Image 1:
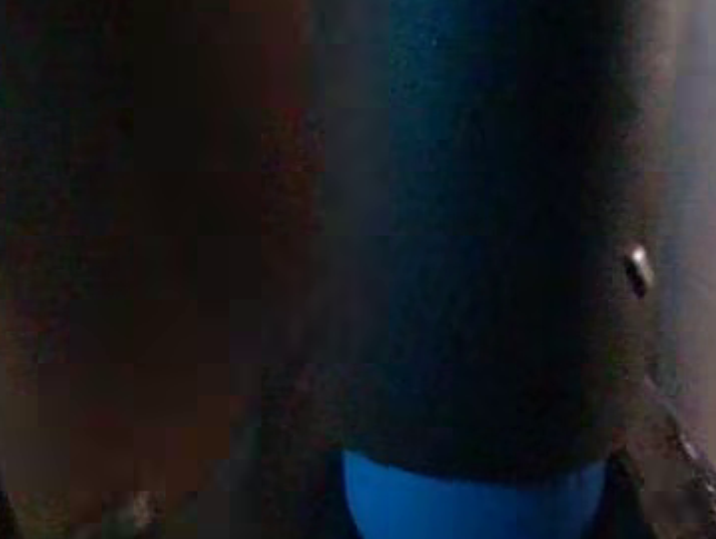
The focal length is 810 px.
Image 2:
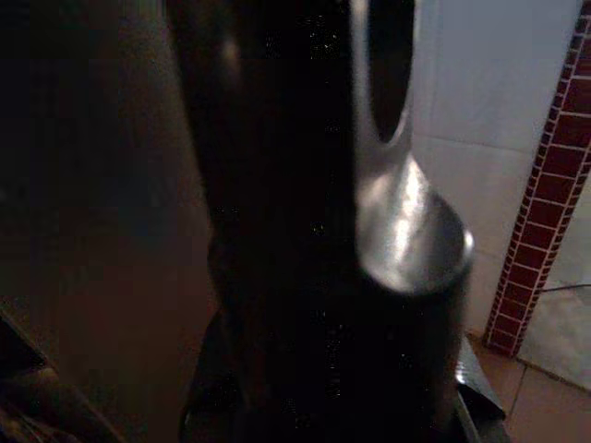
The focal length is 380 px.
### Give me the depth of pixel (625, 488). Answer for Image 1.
6.4 cm.

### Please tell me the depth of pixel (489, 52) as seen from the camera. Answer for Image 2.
53.5 cm.

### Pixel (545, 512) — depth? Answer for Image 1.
5.9 cm.

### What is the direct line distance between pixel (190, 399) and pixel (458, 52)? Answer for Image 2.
63.0 cm.

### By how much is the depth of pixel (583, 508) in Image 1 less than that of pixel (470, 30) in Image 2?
47.6 cm.

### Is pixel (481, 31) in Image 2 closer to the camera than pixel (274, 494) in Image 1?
No.

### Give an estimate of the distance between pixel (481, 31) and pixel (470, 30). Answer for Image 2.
1.6 cm.

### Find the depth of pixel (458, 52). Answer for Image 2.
56.4 cm.

